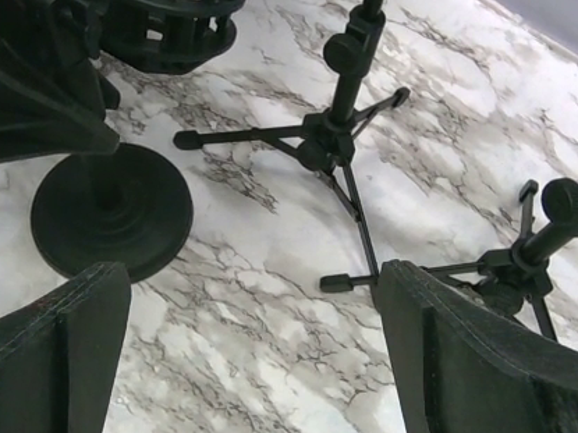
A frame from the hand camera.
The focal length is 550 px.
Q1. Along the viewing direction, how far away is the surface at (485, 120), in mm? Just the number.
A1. 471

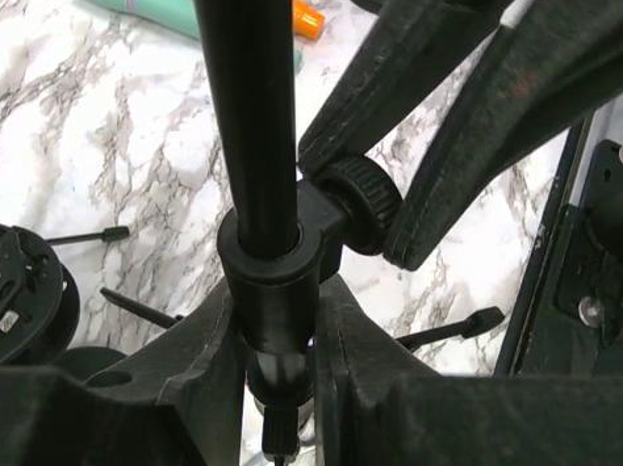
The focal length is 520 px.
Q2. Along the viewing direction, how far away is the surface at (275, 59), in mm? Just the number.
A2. 60

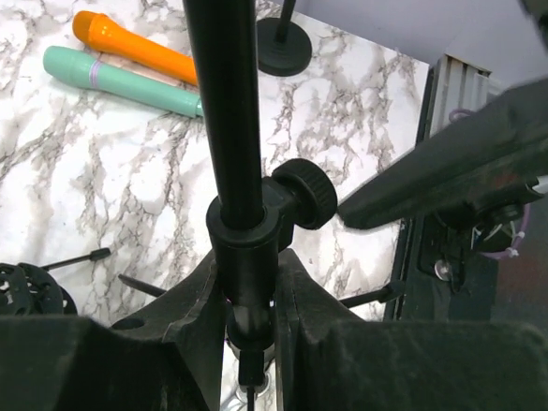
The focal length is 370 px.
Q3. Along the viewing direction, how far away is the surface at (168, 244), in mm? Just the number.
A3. 439

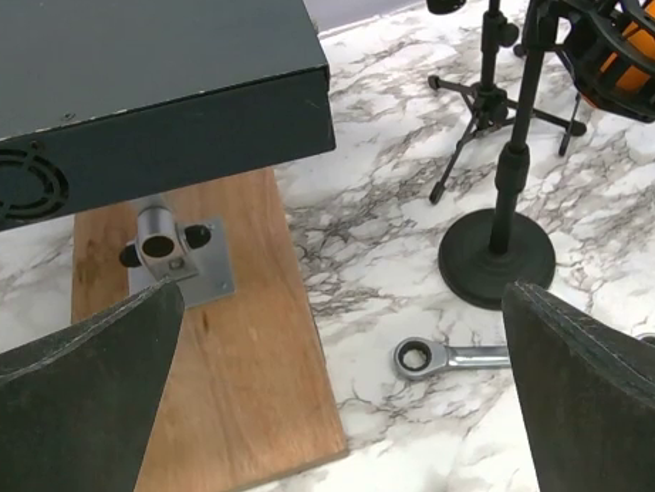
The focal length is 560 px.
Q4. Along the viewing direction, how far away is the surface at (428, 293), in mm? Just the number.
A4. 519

